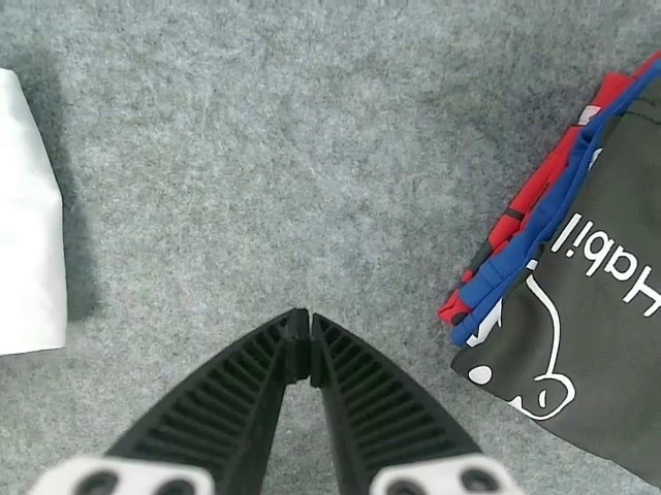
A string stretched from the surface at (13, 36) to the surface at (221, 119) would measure 11.0 cm.
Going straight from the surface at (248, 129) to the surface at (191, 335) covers 11.9 cm.
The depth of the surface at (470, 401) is 27.6 cm.
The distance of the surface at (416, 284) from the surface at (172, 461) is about 19.7 cm.
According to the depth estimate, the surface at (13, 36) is 23.2 cm from the camera.
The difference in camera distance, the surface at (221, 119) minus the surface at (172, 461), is 16.4 cm.
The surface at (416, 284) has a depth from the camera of 26.1 cm.
